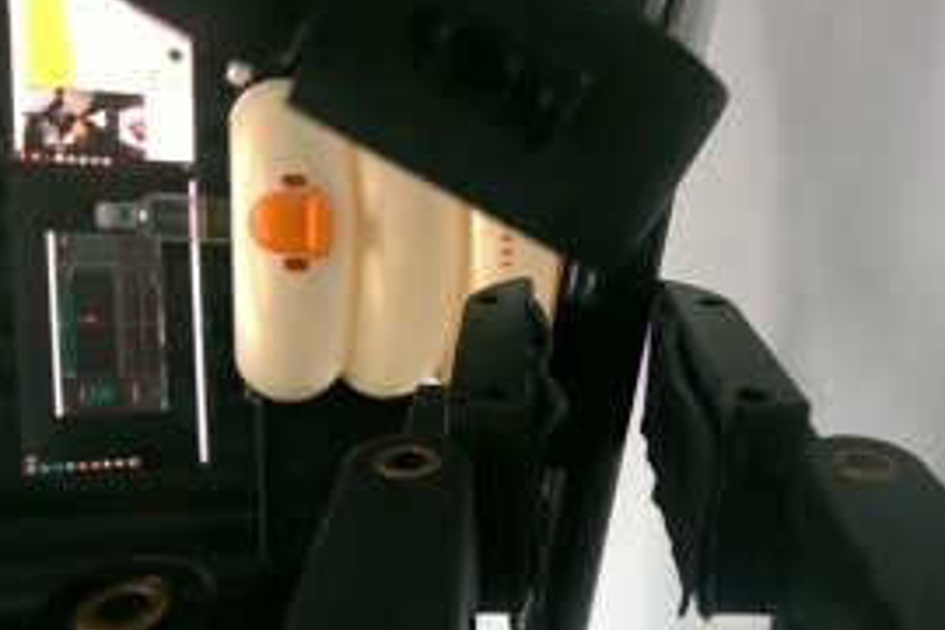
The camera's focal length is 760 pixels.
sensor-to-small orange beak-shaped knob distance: 8 in
